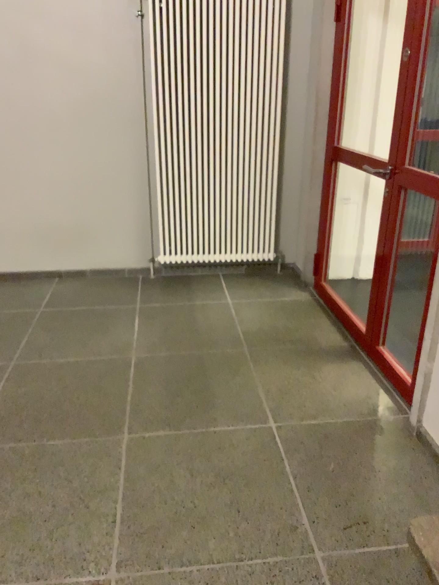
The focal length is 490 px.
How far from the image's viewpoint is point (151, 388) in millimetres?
2559

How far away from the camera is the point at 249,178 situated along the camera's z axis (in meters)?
3.85

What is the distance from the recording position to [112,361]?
2.81 meters

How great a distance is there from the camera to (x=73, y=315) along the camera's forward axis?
11.1ft

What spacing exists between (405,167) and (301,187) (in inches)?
62.0

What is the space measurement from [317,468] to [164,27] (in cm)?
301

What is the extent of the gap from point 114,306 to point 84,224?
0.84 metres

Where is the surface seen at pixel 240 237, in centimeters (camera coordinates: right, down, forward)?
(18, -40, 402)

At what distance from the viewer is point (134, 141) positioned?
376 cm

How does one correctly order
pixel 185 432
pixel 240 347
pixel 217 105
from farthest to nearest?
1. pixel 217 105
2. pixel 240 347
3. pixel 185 432

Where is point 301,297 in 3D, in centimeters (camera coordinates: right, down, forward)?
(63, 8, 372)

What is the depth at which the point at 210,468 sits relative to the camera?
6.61 feet

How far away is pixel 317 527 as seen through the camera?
1.74 meters

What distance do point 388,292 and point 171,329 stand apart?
136 centimetres

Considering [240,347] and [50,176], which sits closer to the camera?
[240,347]

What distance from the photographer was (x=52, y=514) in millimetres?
1796

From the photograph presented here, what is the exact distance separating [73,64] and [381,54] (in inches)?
85.8

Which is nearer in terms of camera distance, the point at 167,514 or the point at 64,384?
the point at 167,514

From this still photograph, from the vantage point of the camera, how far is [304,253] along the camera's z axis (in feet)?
13.6

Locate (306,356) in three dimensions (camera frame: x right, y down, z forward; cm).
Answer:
(52, 41, 288)

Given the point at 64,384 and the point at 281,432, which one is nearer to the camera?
the point at 281,432

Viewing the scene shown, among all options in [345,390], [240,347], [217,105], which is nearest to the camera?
[345,390]

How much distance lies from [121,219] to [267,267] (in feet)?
4.23
